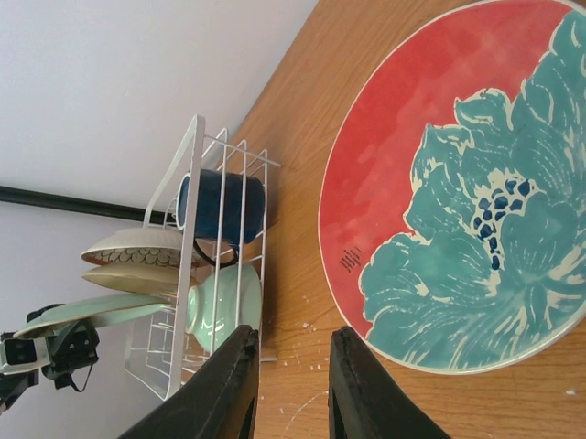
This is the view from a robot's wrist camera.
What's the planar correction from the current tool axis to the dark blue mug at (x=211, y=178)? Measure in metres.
0.10 to the left, then 0.08 down

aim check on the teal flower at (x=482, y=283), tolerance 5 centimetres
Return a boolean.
False

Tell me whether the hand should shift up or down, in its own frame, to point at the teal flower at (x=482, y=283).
down

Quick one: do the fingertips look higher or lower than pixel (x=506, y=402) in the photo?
Higher

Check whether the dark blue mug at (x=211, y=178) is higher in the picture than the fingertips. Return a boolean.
True

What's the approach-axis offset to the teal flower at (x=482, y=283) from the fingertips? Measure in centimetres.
8

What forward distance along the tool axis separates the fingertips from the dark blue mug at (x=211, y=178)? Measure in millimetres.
316

